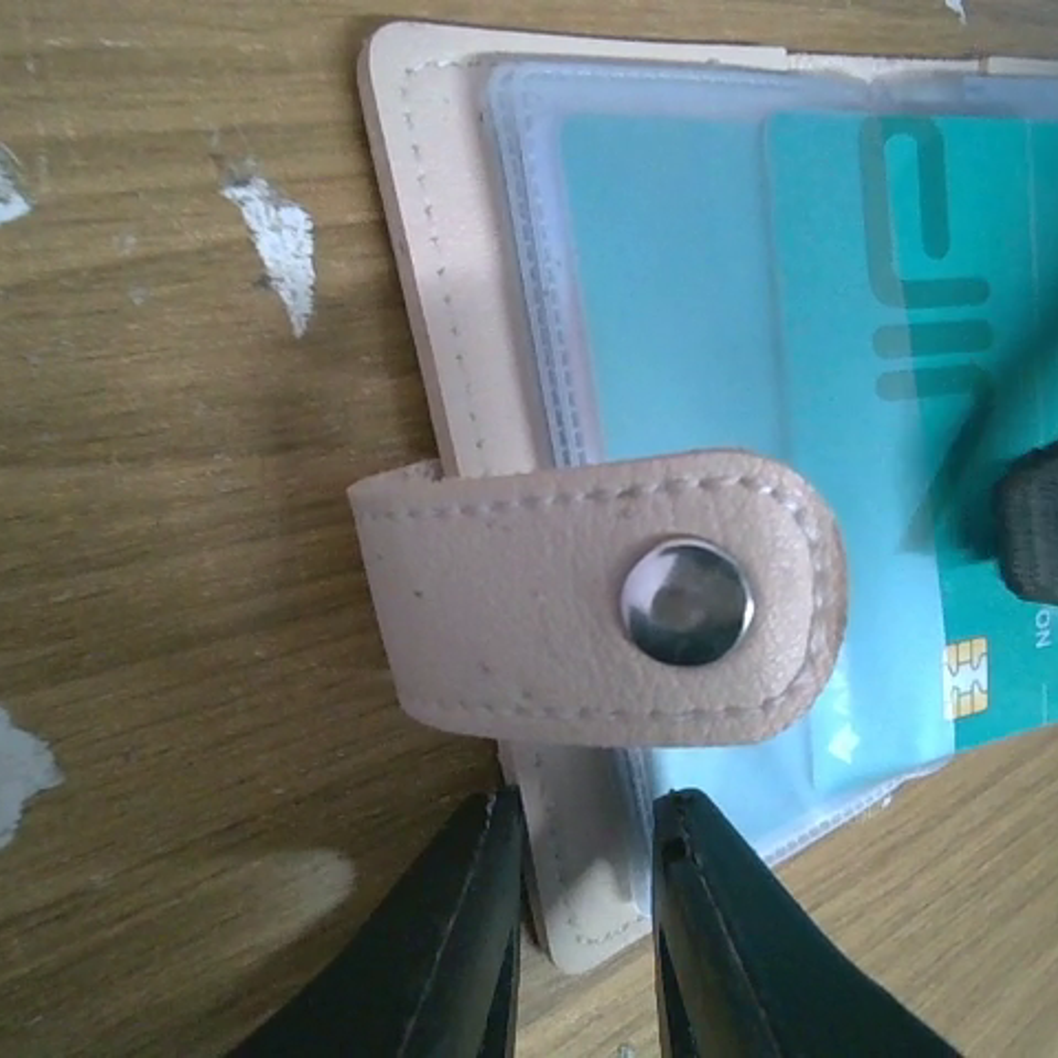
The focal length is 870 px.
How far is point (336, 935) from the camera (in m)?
0.089
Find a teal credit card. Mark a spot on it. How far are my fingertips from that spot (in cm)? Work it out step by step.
Where the fingertips would meet: pixel (585, 848), depth ~ 9.5 cm
Teal credit card: pixel (931, 236), depth ~ 11.2 cm
Ahead = object depth - fingertip depth = 11.2 - 9.5 = 1.7 cm
Right of the fingertips ~ 4.5 cm
Down from the fingertips ~ -7.3 cm
Straight-line distance = sqrt(ahead**2 + right**2 + down**2) = sqrt(1.7**2 + 4.5**2 + (-7.3)**2) = 8.7 cm
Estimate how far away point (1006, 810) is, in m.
0.155
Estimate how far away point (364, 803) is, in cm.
9.0
